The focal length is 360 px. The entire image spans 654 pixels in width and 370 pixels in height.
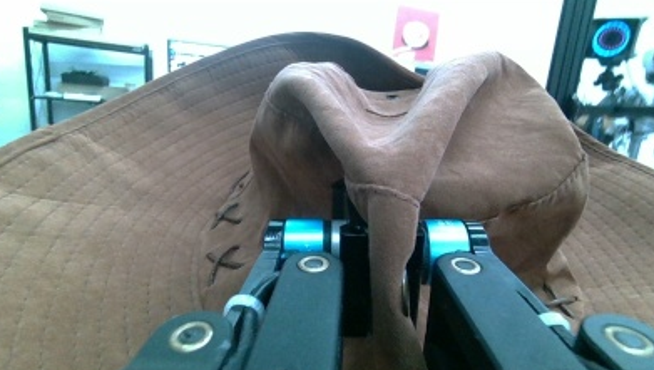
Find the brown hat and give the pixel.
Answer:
(429, 133)

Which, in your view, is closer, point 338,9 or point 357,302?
point 357,302

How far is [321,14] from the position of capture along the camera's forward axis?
2.740 m

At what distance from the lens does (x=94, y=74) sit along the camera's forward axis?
2702mm

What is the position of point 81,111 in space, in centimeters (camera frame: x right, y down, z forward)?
(-192.0, -57.4, 285.0)

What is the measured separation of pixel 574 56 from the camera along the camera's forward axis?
51.35 inches

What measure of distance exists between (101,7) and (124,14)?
0.461ft

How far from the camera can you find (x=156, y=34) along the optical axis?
2.593 metres

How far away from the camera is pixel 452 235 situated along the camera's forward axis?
84mm

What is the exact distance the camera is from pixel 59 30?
7.922ft

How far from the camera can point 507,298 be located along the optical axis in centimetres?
6.2

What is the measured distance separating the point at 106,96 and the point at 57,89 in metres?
0.374

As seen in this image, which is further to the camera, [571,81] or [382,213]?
[571,81]

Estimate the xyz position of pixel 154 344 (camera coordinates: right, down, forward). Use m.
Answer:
(-0.026, 0.024, 0.054)

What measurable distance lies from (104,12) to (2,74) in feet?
2.641

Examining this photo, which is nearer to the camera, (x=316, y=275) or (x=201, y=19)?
(x=316, y=275)

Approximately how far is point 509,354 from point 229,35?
116.05 inches

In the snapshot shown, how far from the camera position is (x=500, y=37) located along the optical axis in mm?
2823
